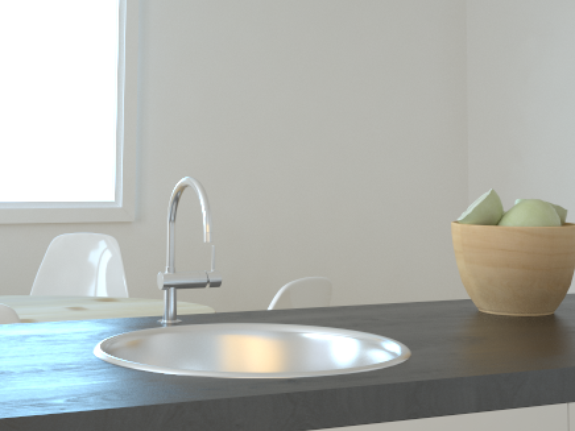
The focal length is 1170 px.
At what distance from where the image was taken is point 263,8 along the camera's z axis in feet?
18.6

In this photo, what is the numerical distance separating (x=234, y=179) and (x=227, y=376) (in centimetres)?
431

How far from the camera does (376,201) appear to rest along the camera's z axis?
602cm

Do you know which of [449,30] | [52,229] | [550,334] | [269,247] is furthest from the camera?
[449,30]

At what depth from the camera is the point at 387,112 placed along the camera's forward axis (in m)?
6.03

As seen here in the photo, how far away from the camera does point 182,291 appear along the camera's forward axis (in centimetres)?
554

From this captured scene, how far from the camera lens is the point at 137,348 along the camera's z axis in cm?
163

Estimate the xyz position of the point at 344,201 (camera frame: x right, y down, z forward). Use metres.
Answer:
(0.29, -0.08, 5.93)

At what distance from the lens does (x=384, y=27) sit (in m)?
6.00

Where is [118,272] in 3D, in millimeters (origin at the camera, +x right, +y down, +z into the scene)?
(-638, 210, 4462)

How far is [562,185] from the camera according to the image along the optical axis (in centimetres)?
563

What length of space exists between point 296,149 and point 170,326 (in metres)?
4.09

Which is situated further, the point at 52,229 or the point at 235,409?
the point at 52,229

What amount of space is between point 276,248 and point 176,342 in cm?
407

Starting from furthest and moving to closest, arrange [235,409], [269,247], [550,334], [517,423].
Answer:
[269,247] > [550,334] > [517,423] > [235,409]

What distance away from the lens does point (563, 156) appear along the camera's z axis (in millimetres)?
5619

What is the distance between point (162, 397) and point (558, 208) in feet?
3.06

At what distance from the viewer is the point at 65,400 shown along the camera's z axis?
1.21 meters

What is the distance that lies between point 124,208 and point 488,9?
7.23 ft

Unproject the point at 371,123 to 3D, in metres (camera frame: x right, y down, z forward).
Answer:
(0.43, -0.47, 5.98)

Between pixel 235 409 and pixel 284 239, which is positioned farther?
pixel 284 239

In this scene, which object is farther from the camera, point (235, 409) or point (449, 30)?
point (449, 30)

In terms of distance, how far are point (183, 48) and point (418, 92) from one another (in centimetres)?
135
